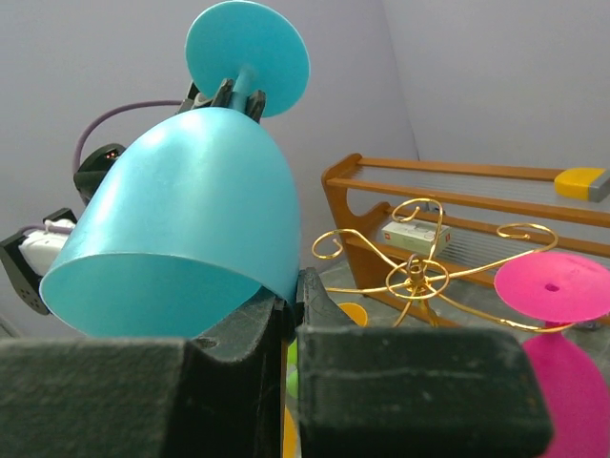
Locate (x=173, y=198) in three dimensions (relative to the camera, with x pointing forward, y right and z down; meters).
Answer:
(0.113, -0.042, -0.008)

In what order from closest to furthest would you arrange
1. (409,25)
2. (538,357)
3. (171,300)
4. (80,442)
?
(80,442)
(171,300)
(538,357)
(409,25)

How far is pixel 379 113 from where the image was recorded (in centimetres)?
95.2

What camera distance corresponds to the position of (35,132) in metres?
0.654

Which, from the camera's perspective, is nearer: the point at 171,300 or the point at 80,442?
the point at 80,442

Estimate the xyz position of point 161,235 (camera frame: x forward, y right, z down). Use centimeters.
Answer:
(10.5, -4.2, 0.2)

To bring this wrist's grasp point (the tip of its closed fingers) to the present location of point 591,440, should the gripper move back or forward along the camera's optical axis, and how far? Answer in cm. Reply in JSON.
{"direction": "forward", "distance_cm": 13.1}

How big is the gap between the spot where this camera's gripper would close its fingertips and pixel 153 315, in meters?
0.064

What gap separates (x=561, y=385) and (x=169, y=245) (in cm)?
31.2

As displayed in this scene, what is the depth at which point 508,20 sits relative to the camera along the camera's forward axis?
64.9 centimetres

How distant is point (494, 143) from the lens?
80.4 cm

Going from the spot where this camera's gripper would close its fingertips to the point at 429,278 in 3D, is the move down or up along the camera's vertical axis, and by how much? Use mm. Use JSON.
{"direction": "down", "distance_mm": 31}

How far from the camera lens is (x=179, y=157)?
12.5 cm

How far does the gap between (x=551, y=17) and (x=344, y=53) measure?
0.417 m

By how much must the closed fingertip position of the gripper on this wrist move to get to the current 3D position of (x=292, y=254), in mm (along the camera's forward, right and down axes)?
(-18, -4, -7)

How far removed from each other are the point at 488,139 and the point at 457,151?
0.336 feet

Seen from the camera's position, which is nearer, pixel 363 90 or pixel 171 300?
pixel 171 300

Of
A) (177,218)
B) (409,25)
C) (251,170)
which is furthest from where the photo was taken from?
(409,25)

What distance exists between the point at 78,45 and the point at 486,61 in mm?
751

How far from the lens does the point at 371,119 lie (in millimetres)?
946

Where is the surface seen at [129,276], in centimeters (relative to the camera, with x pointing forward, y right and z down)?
(15.0, -7.4, 2.0)

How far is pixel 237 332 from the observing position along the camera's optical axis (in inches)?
3.16

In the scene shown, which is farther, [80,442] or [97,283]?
[97,283]

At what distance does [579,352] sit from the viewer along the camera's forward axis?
287 millimetres

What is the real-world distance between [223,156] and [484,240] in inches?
24.17

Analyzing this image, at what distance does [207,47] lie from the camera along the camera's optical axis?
221 millimetres

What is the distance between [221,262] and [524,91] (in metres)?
0.762
